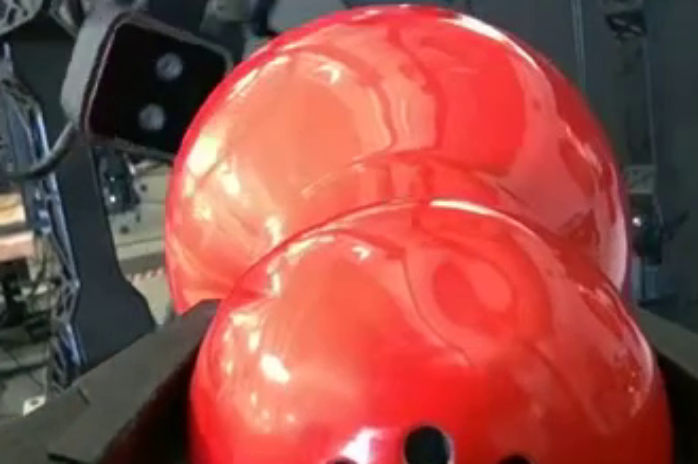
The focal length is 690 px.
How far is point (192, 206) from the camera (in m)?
0.111
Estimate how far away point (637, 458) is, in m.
0.070
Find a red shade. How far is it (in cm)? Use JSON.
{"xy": [433, 450], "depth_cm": 6.6}
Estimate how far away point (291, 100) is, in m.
0.107
